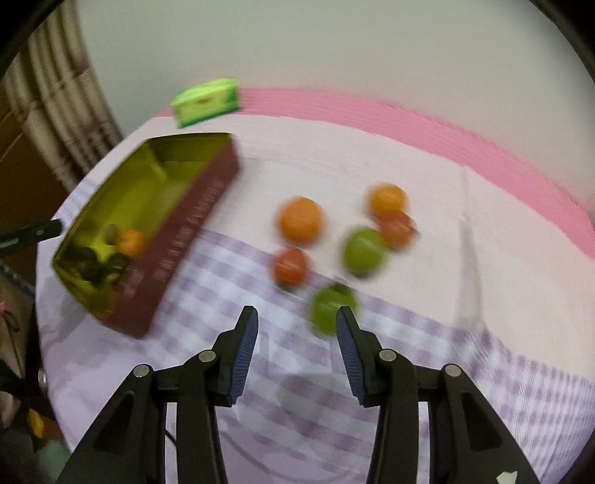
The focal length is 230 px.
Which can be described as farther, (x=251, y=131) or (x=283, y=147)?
(x=251, y=131)

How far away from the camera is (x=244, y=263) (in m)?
0.193

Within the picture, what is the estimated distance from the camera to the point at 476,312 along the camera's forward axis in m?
0.150

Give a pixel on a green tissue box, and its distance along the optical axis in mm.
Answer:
(204, 101), 339 mm

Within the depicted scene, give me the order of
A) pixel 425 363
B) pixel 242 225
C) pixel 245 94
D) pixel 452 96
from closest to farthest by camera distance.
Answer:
1. pixel 425 363
2. pixel 242 225
3. pixel 452 96
4. pixel 245 94

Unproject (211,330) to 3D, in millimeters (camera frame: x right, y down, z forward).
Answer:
(-66, 61, 163)

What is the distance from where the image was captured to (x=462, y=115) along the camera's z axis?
29.6 cm

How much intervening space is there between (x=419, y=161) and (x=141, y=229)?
36.4cm

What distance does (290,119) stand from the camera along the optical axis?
334 mm

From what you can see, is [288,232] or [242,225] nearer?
[288,232]

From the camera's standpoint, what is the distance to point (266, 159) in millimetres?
273

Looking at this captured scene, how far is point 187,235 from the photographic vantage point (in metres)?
0.190

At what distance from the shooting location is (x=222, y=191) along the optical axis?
0.229m

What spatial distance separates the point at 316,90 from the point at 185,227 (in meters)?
0.420

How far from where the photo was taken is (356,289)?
175mm

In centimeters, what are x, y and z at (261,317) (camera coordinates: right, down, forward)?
(-2.6, 4.9, 16.7)

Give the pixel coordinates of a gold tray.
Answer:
[193, 220]

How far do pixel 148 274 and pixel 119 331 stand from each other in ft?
0.175

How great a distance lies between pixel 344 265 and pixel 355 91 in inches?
15.52
